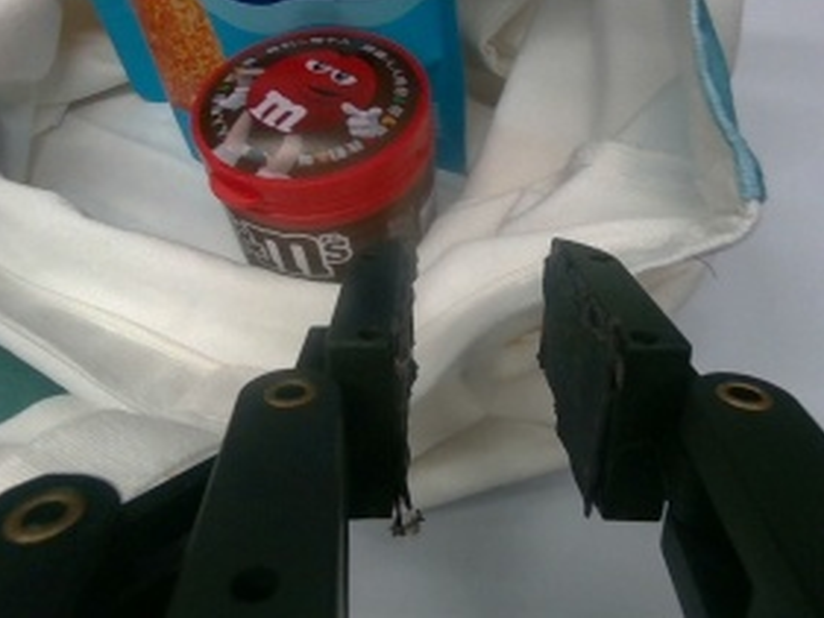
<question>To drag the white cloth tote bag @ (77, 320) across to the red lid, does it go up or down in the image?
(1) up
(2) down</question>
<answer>(1) up</answer>
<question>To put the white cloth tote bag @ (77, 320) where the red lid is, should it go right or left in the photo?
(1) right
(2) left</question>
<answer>(1) right</answer>
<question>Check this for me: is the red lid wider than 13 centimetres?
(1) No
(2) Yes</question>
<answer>(1) No</answer>
